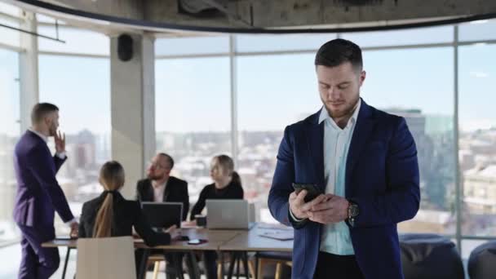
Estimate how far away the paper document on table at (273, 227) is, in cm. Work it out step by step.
Edge pixels: (254, 225), (292, 228)
True size across the line of sight ≈ 39.3 cm
Size in the image = √((292 - 254)² + (228 - 225)²) = 38 px
Focal length ≈ 580 px
Depth = focal length · true size / size in the image = 580 · 39.3 / 38 = 599.8 cm
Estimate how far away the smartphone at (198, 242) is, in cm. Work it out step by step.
Edge pixels: (187, 241), (207, 241)
True size across the line of sight ≈ 17.4 cm
Size in the image = 207 - 187 = 20 px
Depth = focal length · true size / size in the image = 580 · 17.4 / 20 = 504.6 cm
